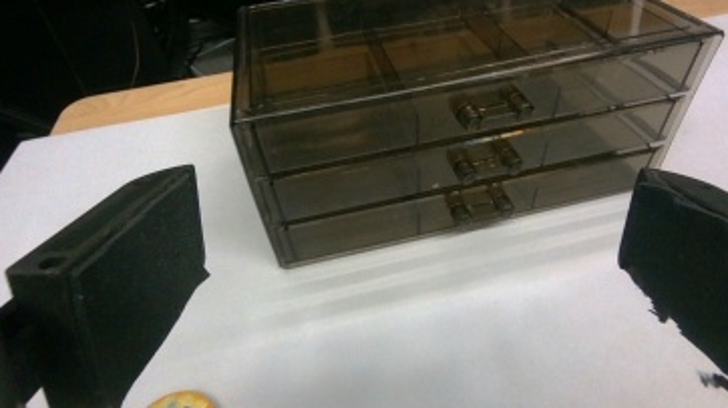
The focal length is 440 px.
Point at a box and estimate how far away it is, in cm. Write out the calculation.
Pixel: (459, 101)
Edge pixels: (236, 143), (717, 43)
Size in the image = sqrt((717 - 236)^2 + (143 - 43)^2) = 491 px
Physical size ≈ 23.4 cm
Distance from the camera = focal length * physical size / size in the image = 440 * 23.4 / 491 = 21.0 cm
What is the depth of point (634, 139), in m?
0.24
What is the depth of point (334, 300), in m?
0.23
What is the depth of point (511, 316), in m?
0.22
